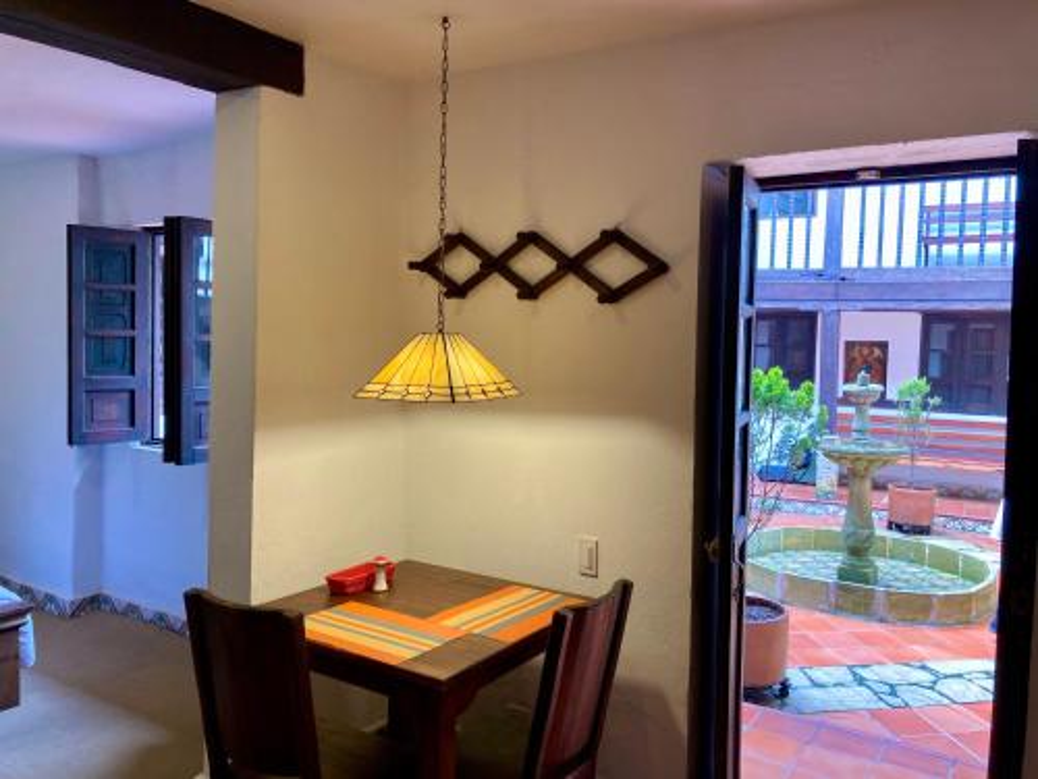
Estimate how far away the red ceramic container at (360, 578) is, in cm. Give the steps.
Endpoints: (327, 588), (395, 568)
Physical size ~ 20.4 cm
Size in pixels = sqrt((395 - 327)**2 + (588 - 568)**2) = 71 px
Focal length ~ 850 px
Depth = focal length * physical size / size in pixels = 850 * 20.4 / 71 = 244.2 cm
